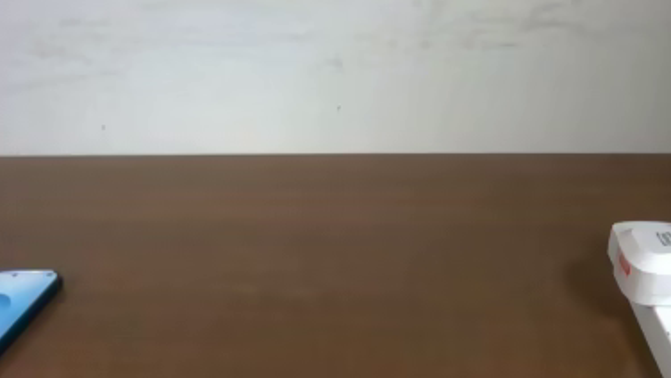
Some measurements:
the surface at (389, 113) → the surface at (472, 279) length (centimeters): 25.0
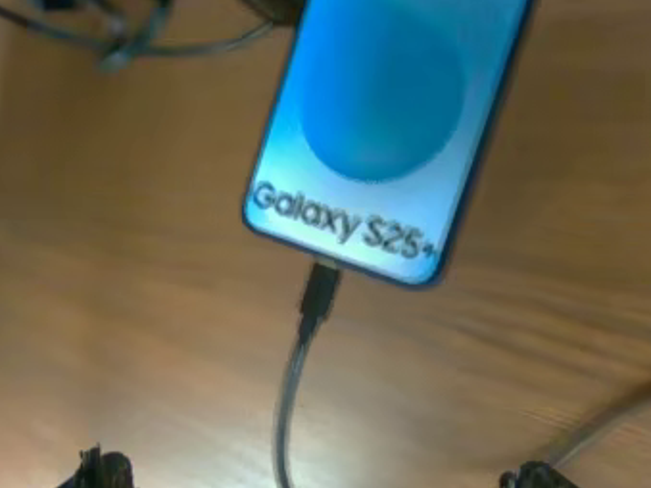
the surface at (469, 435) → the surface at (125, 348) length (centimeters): 33.3
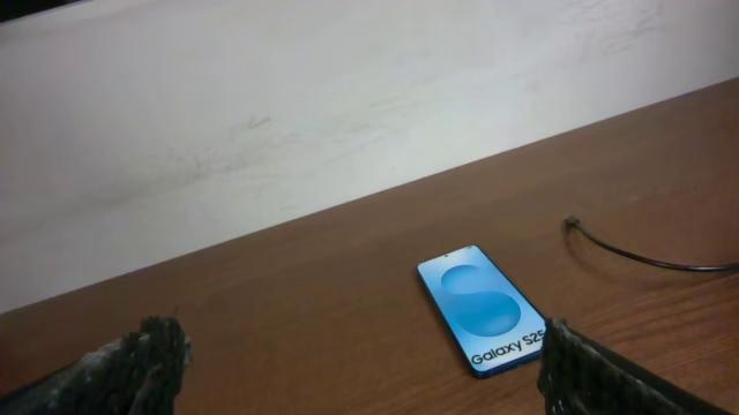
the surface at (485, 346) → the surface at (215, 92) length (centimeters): 48.9
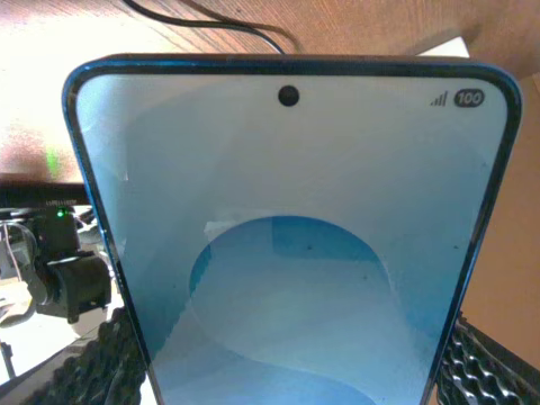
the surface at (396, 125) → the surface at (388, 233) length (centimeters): 2.2
